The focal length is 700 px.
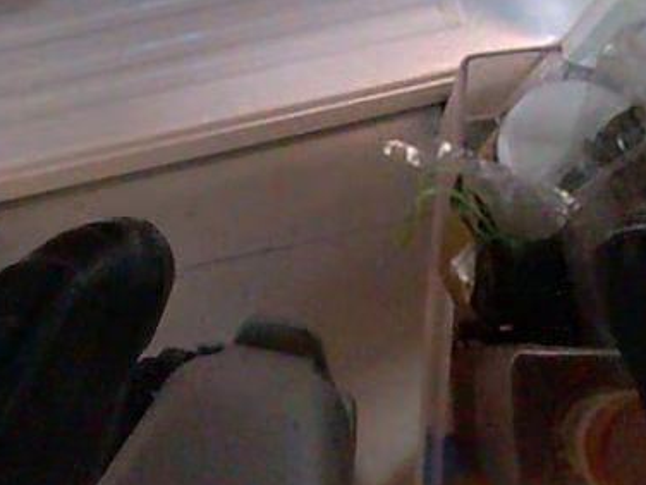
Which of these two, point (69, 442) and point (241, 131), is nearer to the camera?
point (69, 442)

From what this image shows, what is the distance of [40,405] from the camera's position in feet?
0.219

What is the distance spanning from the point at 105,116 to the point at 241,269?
155 mm

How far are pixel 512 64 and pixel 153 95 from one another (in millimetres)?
256

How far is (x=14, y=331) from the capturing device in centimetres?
6.7

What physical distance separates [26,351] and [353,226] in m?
0.487

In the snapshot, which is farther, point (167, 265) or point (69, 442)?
point (167, 265)

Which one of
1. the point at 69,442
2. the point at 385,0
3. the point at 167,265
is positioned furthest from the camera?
the point at 385,0

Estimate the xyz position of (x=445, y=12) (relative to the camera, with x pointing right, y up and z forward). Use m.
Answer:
(0.092, 0.171, 0.505)

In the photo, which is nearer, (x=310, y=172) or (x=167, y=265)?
(x=167, y=265)

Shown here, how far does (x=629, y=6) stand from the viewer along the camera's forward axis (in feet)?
1.208

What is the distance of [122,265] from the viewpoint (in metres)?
0.090

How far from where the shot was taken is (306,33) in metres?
0.499

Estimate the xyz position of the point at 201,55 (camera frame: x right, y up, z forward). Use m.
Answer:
(-0.088, 0.136, 0.499)

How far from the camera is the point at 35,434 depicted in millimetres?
66

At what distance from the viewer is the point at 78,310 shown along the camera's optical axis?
0.075 metres

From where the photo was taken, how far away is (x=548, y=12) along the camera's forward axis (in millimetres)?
483

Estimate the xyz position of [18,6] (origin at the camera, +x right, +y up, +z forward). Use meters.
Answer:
(-0.217, 0.167, 0.479)

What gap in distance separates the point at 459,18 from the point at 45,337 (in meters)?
0.488

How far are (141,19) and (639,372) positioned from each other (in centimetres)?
45.7

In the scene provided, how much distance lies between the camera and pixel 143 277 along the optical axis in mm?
98

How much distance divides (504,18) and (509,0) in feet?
0.043

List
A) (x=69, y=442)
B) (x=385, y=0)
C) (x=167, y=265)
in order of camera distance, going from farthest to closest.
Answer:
(x=385, y=0) > (x=167, y=265) > (x=69, y=442)
